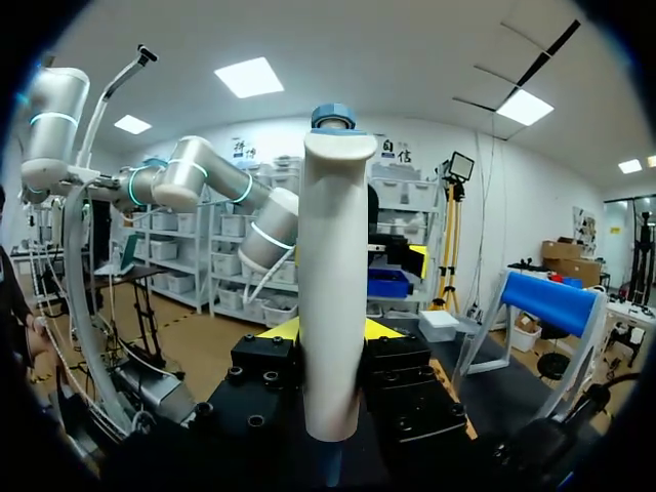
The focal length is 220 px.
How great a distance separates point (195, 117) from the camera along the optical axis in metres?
2.340

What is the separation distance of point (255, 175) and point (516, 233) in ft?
11.055

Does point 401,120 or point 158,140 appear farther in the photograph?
point 158,140

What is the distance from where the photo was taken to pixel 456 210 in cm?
194.7

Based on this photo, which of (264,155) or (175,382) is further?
(264,155)

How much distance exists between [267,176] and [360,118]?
4.647 feet

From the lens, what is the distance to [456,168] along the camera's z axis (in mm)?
1540

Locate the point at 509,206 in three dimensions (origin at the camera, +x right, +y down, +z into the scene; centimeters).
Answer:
(243.3, -45.4, 219.8)

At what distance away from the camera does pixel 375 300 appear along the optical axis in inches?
88.56

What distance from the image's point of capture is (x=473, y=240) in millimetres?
2272

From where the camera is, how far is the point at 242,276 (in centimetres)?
215.2

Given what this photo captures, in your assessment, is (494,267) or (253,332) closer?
(253,332)

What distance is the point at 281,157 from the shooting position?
202.5 cm

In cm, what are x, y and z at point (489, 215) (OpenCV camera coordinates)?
(202.7, -30.9, 224.4)

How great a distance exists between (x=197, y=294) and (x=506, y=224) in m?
4.055

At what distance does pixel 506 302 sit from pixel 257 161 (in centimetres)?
289.0

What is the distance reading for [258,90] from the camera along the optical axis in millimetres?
1893
